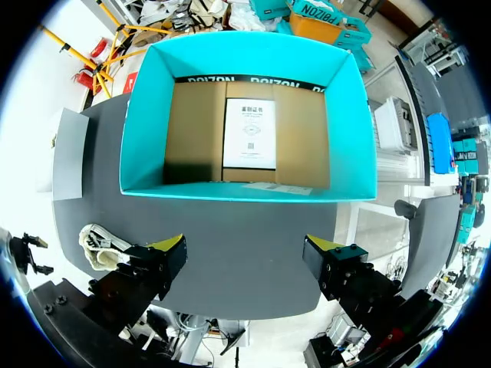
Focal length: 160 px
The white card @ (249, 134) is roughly 11.2cm across.
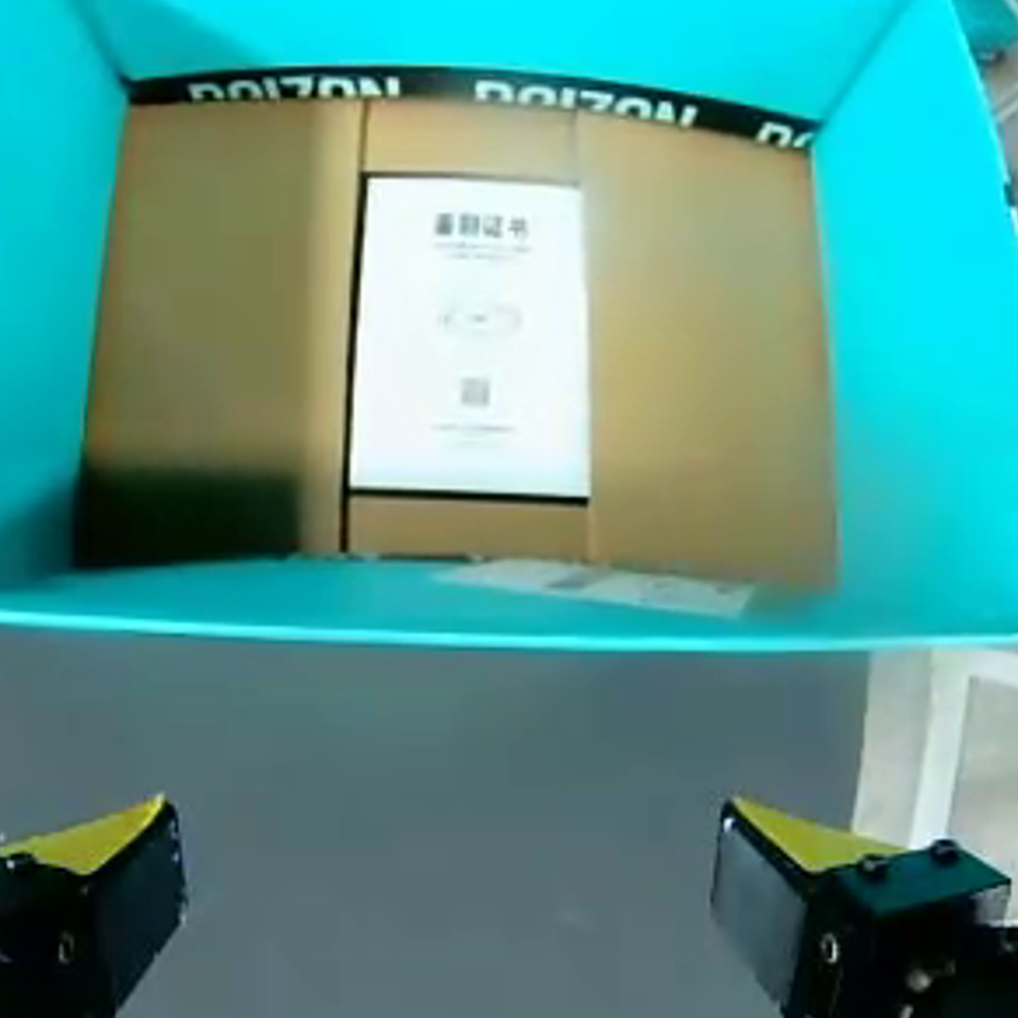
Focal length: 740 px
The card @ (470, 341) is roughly 11.4cm across.
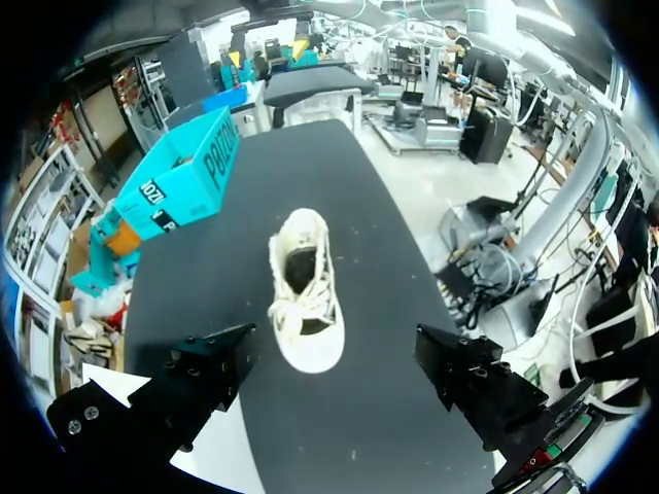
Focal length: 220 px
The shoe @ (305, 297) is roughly 7.9cm across.
